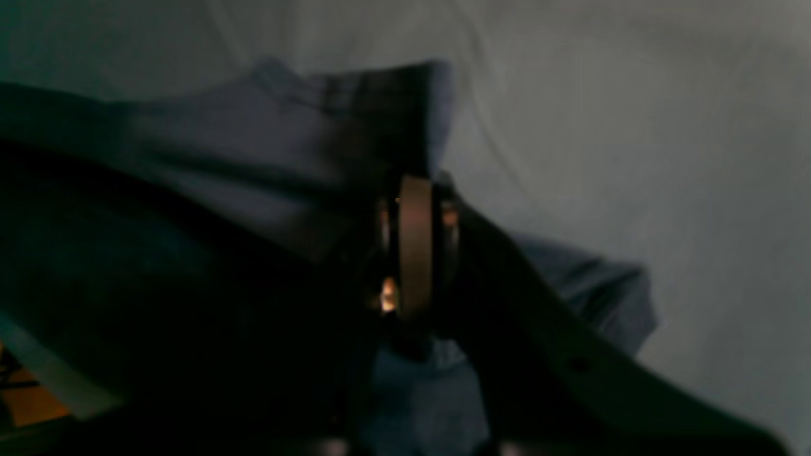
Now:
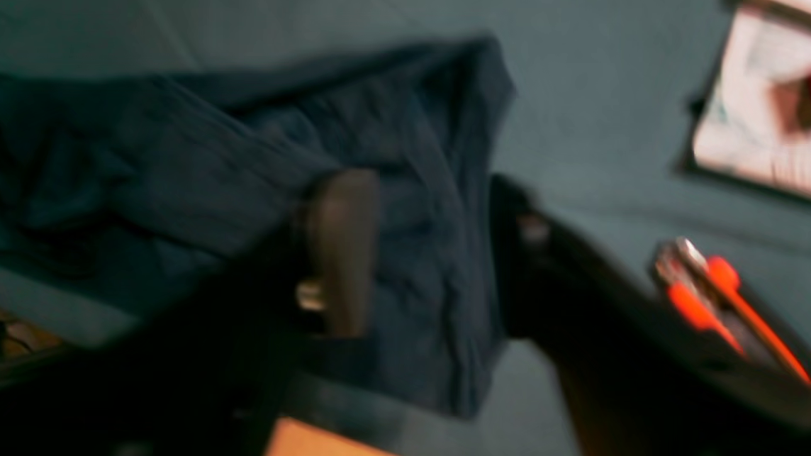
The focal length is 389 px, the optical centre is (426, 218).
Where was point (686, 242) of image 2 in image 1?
out of view
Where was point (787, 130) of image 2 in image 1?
out of view
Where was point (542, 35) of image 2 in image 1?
[683, 262]
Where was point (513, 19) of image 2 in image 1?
[652, 238]
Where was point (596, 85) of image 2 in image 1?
[739, 329]
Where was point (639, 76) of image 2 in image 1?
[790, 330]
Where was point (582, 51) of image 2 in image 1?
[726, 289]
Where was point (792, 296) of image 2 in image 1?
out of view
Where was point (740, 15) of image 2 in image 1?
out of view
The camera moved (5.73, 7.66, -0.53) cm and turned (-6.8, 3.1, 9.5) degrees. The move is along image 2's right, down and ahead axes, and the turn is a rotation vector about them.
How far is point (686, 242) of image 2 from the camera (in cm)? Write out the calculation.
In image 1: out of view, so can't triangulate
Depth ≈ 19.8 cm
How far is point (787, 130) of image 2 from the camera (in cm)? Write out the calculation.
In image 1: out of view, so can't triangulate
Depth ≈ 18.3 cm
